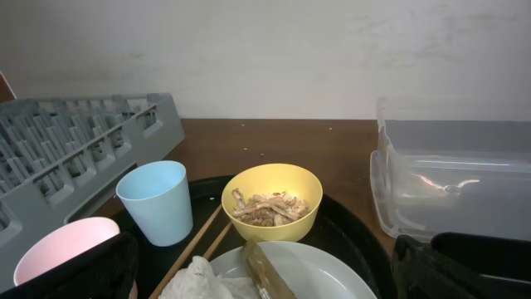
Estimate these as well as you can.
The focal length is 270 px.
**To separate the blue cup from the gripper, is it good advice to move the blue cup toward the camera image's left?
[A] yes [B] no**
[A]

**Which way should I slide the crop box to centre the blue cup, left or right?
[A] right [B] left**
[B]

